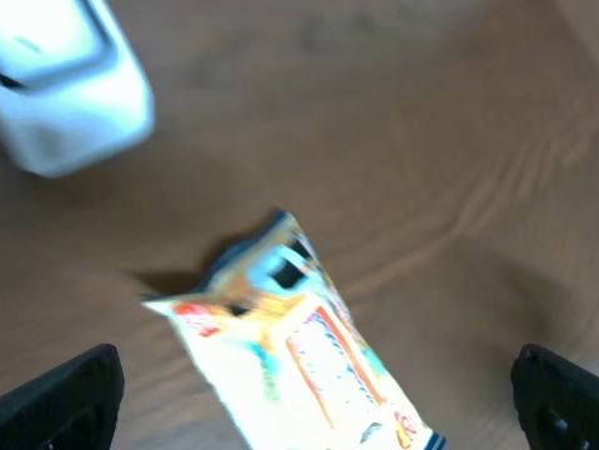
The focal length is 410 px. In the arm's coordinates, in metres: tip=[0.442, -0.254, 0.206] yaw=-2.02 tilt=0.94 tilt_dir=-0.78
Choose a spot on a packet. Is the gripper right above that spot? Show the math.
Packet: at (308, 393)
Where the gripper would land: (181, 389)
Error right in the picture ~ 0.072 m
Error up in the picture ~ -0.001 m
Picture right, in the arm's axes = (cos(yaw), sin(yaw)) = (cos(-2.02), sin(-2.02)) = (-0.434, -0.901)
Picture up, in the arm's axes = (-sin(yaw), cos(yaw)) = (0.901, -0.434)
Move = error right * picture right + error up * picture up = 0.072 * (-0.434, -0.901) + (-0.001) * (0.901, -0.434) = (-0.032, -0.064) m
Target = tip + move = (0.442, -0.254) + (-0.032, -0.064) = (0.410, -0.318) m
Distance to move = sqrt((-0.032)**2 + (-0.064)**2) = 0.072 m
Lined up (within 0.02 m)? 0.072 >= 0.02, so no
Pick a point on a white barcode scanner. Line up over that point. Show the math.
White barcode scanner: at (40, 55)
Where the gripper would land: (181, 389)
Error right in the picture ~ -0.115 m
Error up in the picture ~ 0.176 m
Picture right, in the arm's axes = (cos(yaw), sin(yaw)) = (cos(-2.02), sin(-2.02)) = (-0.434, -0.901)
Picture up, in the arm's axes = (-sin(yaw), cos(yaw)) = (0.901, -0.434)
Move = error right * picture right + error up * picture up = -0.115 * (-0.434, -0.901) + 0.176 * (0.901, -0.434) = (0.208, 0.027) m
Target = tip + move = (0.442, -0.254) + (0.208, 0.027) = (0.650, -0.227) m
Distance to move = sqrt(0.208**2 + 0.027**2) = 0.210 m
Lined up to begin with (within 0.02 m)? 0.210 >= 0.02, so no
